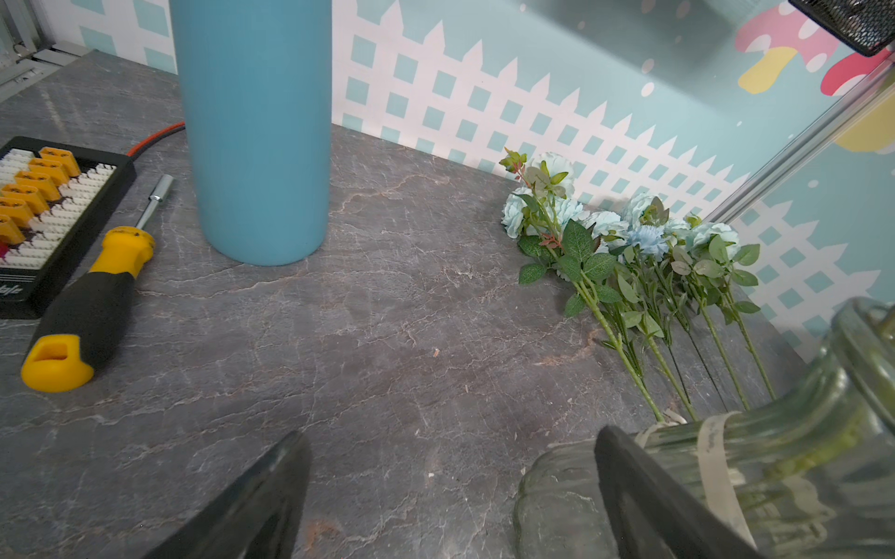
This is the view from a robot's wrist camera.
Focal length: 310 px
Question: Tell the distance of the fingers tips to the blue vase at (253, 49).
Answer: 20.0 centimeters.

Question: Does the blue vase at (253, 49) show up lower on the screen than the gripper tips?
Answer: No.

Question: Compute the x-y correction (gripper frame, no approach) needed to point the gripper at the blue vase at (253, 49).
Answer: Left 10.3 centimeters / up 11.1 centimeters.

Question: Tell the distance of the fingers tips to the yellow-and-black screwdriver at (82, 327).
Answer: 22.0 centimeters.

